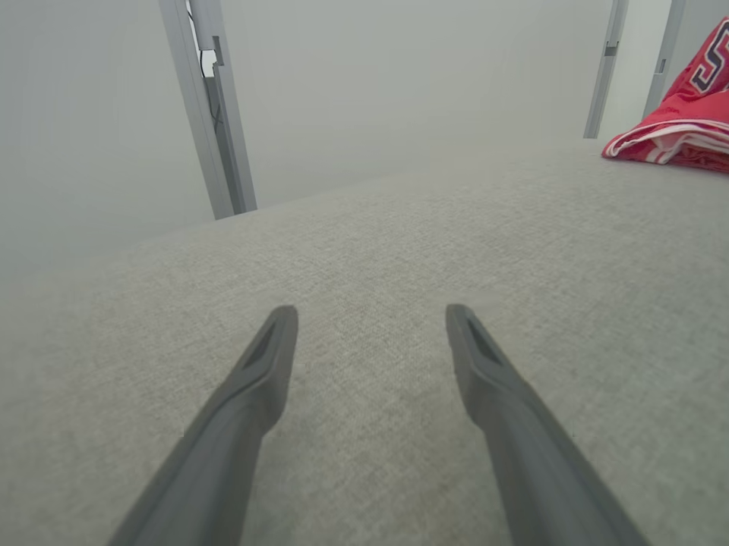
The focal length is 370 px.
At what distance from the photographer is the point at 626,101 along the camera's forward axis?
95.6cm

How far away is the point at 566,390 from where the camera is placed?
112 millimetres

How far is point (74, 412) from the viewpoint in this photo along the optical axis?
11.9 centimetres

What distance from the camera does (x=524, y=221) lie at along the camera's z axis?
21.9 centimetres

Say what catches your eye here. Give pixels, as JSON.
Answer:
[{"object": "red jersey", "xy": [727, 114]}]

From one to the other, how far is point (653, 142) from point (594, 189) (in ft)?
0.423

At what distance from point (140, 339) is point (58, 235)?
0.450 metres

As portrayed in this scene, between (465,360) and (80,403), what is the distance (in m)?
0.123

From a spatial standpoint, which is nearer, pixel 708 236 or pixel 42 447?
pixel 42 447

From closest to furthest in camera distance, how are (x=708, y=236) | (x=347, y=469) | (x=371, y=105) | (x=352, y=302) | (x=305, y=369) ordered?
(x=347, y=469)
(x=305, y=369)
(x=352, y=302)
(x=708, y=236)
(x=371, y=105)

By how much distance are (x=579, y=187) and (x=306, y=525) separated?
0.923 ft

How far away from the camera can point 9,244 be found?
1.477 feet

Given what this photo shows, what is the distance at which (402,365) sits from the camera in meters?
0.124

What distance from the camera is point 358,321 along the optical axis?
145 millimetres

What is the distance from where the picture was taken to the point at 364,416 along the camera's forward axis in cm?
10.9

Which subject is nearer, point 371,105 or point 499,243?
point 499,243

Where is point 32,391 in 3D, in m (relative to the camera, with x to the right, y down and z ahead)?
(-0.114, 0.041, 0.129)

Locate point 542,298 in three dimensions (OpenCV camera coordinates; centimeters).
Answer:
(7.2, 1.0, 15.0)
